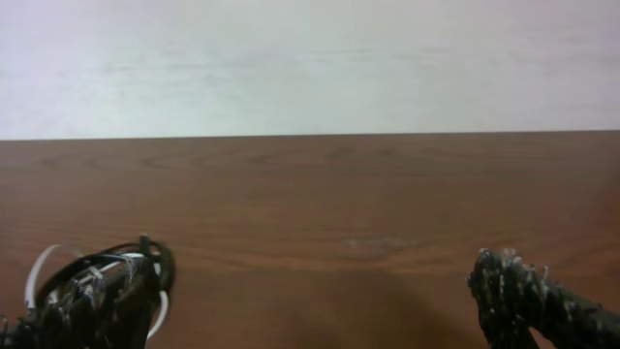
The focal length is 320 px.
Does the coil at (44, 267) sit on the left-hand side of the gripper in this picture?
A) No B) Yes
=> B
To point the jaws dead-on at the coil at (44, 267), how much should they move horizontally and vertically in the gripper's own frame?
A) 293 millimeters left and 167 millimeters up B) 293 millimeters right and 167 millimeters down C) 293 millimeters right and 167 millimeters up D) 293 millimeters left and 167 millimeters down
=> D
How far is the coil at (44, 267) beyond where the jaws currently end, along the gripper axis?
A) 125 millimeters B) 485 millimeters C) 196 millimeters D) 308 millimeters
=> C
